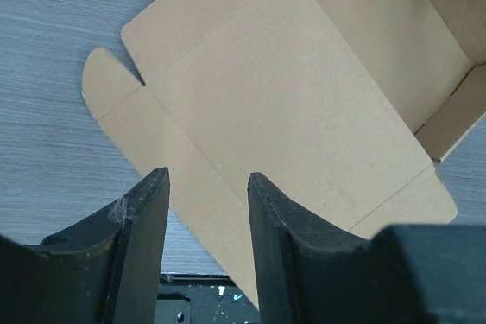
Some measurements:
With respect to the fingers, the cardboard at pixel (299, 73) is located on the right.
The forward distance from the fingertips along the tool axis to the cardboard at pixel (299, 73) is 18 cm.
